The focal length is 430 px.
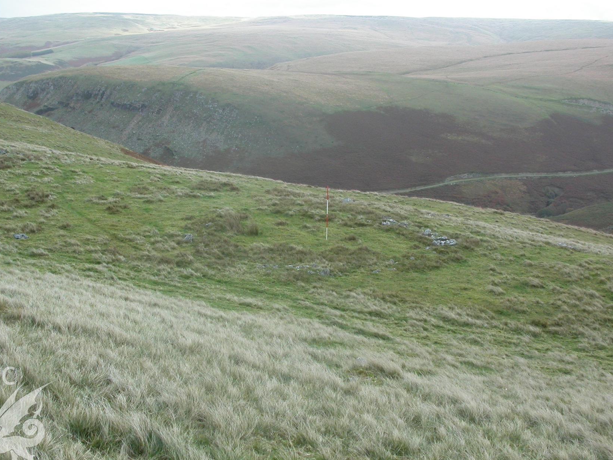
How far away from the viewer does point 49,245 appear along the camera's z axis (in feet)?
59.6

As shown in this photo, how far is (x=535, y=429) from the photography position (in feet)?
21.9

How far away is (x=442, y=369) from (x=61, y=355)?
8.54 m

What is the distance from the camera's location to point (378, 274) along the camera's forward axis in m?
19.5

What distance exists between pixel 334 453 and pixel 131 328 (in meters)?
5.86

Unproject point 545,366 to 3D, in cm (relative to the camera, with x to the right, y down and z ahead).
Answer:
(720, 411, 1275)

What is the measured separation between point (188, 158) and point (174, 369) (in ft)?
247

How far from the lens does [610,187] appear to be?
70.3 meters

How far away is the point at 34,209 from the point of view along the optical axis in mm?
21937

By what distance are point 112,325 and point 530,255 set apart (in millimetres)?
21908

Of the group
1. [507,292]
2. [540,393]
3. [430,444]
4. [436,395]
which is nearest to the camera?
[430,444]

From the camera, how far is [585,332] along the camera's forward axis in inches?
616

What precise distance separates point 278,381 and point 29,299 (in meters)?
6.13

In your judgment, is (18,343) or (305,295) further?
(305,295)

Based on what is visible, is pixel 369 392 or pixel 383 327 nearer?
pixel 369 392

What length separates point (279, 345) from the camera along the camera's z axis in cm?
1013

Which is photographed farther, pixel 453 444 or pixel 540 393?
pixel 540 393

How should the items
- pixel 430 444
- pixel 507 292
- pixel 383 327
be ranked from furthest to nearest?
pixel 507 292 > pixel 383 327 > pixel 430 444

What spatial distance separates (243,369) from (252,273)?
11.4 m

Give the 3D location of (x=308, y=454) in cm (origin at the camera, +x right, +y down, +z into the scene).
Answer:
(2, 242, 452)

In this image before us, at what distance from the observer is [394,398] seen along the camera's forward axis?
691 centimetres

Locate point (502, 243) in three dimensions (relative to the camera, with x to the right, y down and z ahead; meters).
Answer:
(11.32, 0.78, 24.62)

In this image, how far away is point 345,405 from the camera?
616 cm
